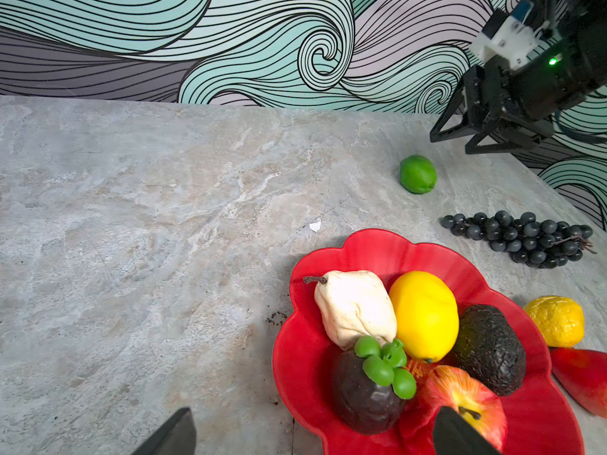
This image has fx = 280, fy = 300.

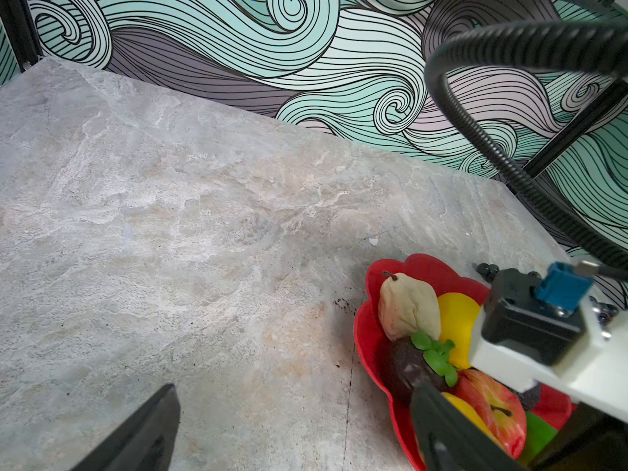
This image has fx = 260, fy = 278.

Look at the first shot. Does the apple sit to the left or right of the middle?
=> Right
